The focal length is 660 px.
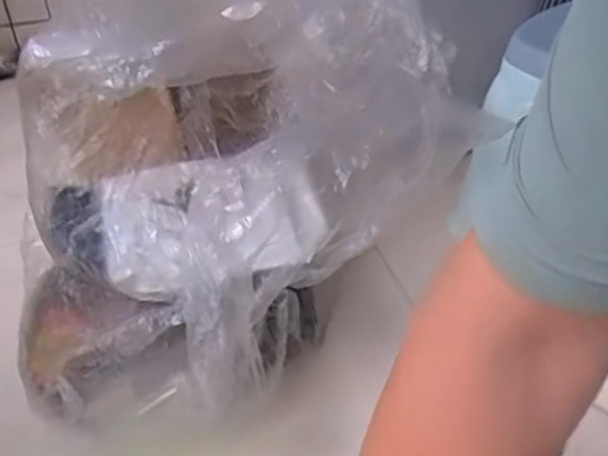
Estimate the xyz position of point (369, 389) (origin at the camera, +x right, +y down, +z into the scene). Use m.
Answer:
(0.066, 0.161, 0.674)

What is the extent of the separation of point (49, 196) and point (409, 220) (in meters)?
0.38

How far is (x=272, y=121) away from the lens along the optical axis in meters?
0.65

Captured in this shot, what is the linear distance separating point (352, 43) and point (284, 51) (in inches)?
2.85

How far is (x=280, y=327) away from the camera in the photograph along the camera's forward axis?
0.62 metres

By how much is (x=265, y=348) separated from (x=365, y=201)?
0.520 feet

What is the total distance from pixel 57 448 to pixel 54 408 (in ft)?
0.11

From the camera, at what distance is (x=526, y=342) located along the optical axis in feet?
0.92

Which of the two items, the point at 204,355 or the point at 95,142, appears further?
the point at 95,142

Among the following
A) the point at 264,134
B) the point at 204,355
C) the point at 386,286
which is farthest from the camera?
the point at 386,286

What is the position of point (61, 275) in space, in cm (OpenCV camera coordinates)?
(-22.7, 4.3, 64.3)

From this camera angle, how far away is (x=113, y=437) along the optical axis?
0.59 m

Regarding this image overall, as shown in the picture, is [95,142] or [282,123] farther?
[282,123]

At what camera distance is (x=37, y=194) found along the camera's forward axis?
596mm

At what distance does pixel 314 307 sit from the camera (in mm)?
731

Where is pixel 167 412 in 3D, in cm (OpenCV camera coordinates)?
(-11.9, 16.1, 60.4)

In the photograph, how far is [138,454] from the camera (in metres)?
0.59

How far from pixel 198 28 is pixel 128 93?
117 mm

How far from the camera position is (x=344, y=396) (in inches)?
26.06

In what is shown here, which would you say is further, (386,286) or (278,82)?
(386,286)

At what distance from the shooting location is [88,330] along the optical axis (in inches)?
24.48

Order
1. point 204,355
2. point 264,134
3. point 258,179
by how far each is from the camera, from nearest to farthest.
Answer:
1. point 204,355
2. point 258,179
3. point 264,134

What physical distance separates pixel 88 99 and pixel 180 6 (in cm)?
15.2
